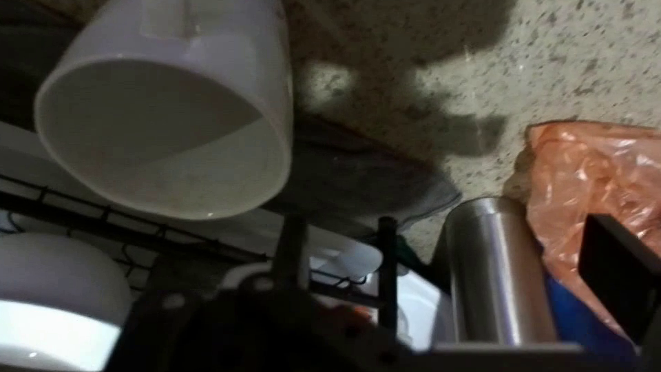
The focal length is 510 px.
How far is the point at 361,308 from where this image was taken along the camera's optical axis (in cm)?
41.6

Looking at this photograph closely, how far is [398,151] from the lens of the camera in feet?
1.213

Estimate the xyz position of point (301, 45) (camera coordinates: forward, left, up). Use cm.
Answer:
(29.4, 1.7, 8.2)

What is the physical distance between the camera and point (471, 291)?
0.389m

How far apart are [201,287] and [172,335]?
287 mm

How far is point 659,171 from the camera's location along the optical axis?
1.117 ft

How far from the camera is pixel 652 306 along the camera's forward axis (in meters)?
0.123

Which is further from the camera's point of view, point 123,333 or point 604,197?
point 604,197

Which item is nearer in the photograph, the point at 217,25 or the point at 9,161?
the point at 217,25

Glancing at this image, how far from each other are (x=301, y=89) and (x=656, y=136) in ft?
0.802

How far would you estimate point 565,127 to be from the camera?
1.095 ft

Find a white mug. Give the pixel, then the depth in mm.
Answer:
[213, 29], 201 mm

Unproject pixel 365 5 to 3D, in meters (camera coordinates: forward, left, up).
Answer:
(0.270, -0.019, 0.098)

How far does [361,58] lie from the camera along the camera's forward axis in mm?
300

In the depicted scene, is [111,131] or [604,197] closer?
[111,131]

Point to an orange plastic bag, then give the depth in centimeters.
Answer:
[633, 161], 33.8 centimeters

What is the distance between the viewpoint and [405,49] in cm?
29.4

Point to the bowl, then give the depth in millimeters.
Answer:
(21, 298), 308 millimeters

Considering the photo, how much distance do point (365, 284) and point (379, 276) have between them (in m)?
0.019

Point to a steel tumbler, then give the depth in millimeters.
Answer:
[499, 264], 384 millimeters

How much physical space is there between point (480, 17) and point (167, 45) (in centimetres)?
17.2
